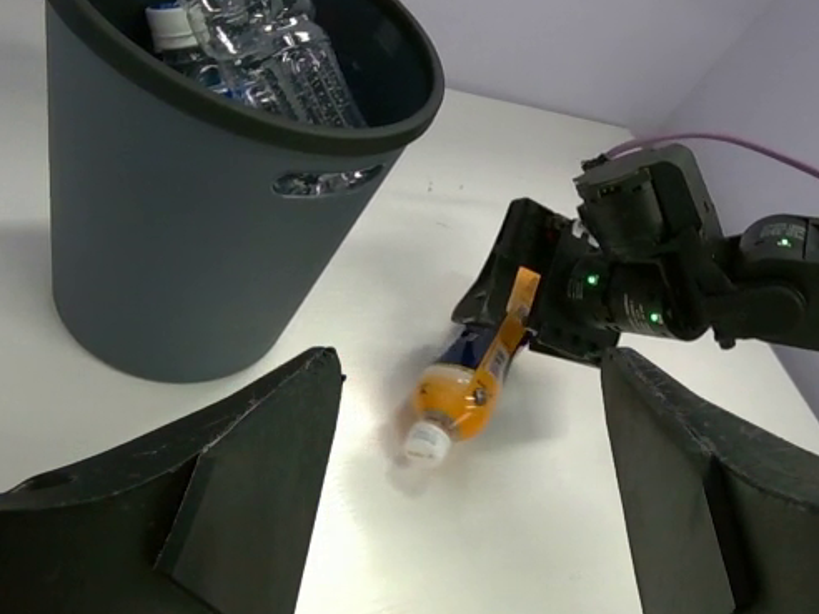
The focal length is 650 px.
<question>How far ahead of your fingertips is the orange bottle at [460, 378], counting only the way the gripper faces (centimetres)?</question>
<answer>16.2</answer>
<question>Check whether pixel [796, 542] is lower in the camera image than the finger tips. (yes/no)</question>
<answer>yes</answer>
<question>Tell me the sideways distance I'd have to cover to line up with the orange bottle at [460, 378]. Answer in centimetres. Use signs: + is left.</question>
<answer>1.8</answer>
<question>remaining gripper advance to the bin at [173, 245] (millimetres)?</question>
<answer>126</answer>
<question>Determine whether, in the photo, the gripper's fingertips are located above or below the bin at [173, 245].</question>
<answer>below</answer>
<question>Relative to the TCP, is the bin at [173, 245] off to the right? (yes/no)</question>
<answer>no</answer>
